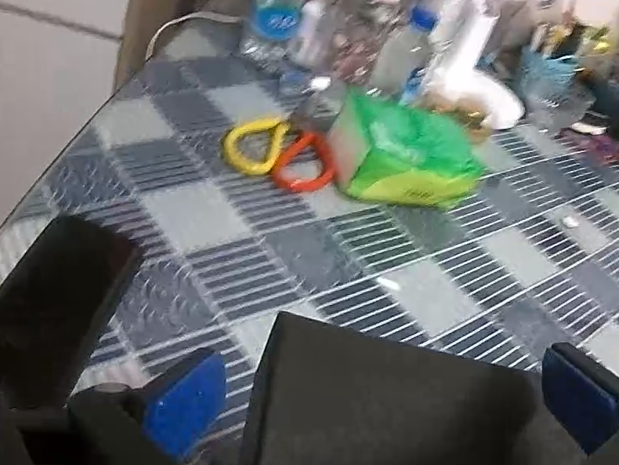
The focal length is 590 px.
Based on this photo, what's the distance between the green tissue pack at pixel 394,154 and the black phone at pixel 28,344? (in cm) About 34.8 centimetres
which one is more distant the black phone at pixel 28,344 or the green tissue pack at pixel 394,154 The green tissue pack
